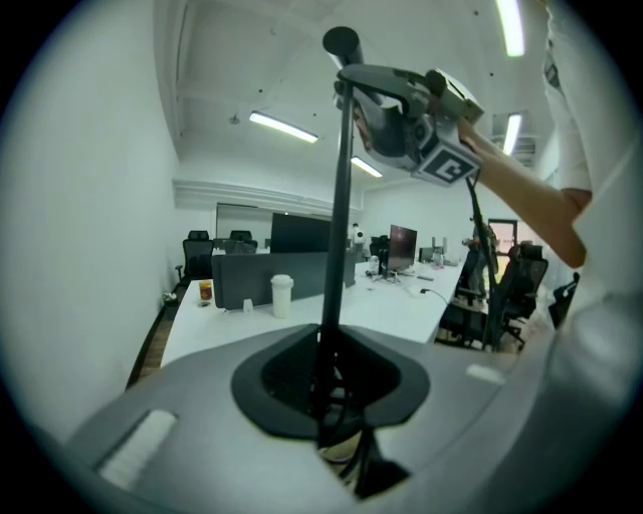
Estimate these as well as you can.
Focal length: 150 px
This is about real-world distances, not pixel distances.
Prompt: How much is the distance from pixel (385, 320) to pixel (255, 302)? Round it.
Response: 0.6 m

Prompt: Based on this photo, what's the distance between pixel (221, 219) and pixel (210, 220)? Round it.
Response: 0.3 m

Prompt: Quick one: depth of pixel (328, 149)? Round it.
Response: 3.7 m

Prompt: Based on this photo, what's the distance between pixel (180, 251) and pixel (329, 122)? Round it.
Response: 4.3 m

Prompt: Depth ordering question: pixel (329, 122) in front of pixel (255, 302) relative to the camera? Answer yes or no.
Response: no

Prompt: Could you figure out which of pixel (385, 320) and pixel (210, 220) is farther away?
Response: pixel (210, 220)

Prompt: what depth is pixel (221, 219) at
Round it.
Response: 3.3 m

